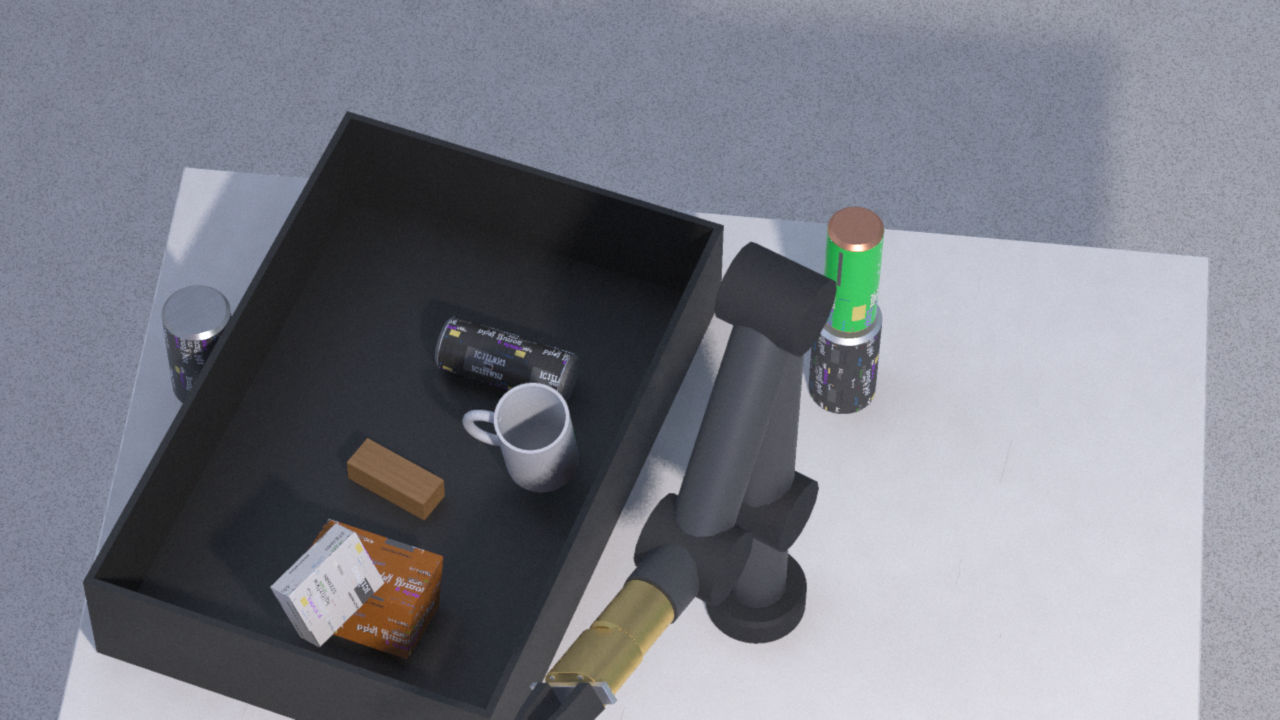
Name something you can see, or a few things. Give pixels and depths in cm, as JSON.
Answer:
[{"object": "box", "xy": [327, 584], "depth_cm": 347.5}, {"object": "block", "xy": [395, 479], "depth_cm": 366.6}]

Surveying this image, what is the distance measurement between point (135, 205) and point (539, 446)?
1.349 meters

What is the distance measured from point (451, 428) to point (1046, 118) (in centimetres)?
147.7

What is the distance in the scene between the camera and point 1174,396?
376.8 cm

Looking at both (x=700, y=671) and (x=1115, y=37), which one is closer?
(x=700, y=671)

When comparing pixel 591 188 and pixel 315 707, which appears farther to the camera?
pixel 591 188

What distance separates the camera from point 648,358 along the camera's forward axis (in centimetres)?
378.7

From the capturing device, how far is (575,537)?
3.519 metres

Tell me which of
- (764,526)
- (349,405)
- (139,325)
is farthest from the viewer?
(139,325)

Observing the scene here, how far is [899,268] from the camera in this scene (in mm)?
3860

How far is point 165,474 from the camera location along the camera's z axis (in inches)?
141.58

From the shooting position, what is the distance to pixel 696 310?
3734 mm

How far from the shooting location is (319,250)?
3847 mm

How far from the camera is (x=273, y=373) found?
12.377 feet

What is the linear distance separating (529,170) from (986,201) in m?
1.242

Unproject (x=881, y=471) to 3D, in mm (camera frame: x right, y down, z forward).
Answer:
(234, 108, 3712)

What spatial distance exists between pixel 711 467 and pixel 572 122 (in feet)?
5.703

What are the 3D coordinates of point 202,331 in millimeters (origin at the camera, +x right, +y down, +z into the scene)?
(-417, -27, 3654)
